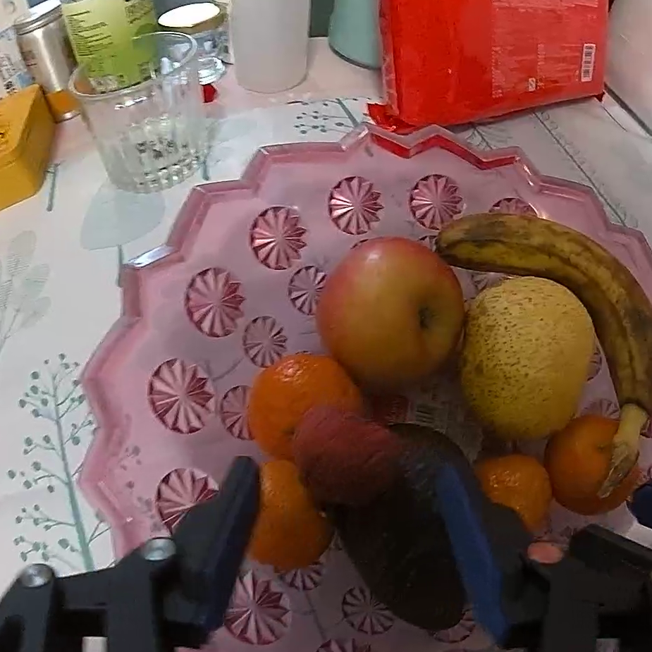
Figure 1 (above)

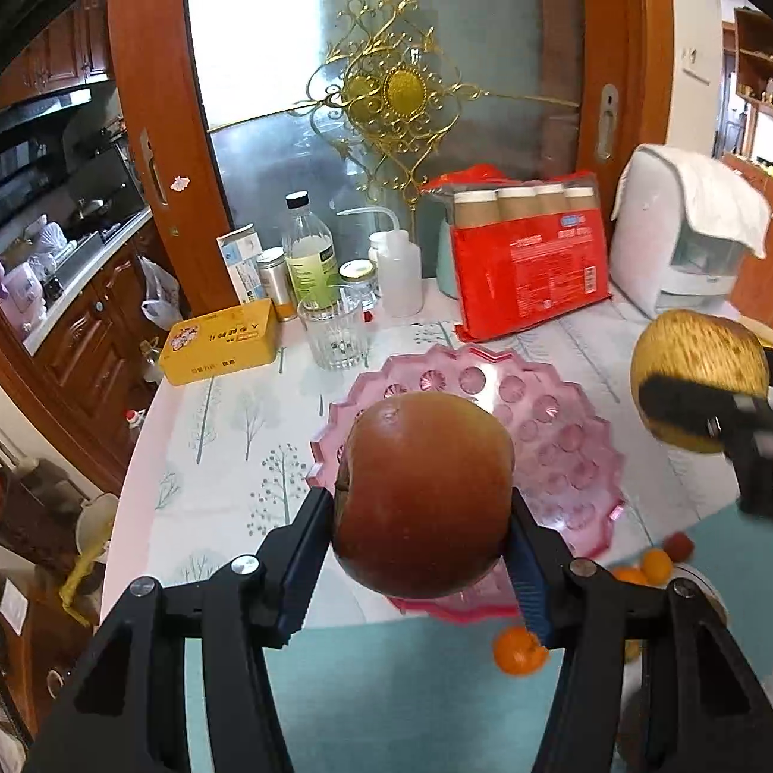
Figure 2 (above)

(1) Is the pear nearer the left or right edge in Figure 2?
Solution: right
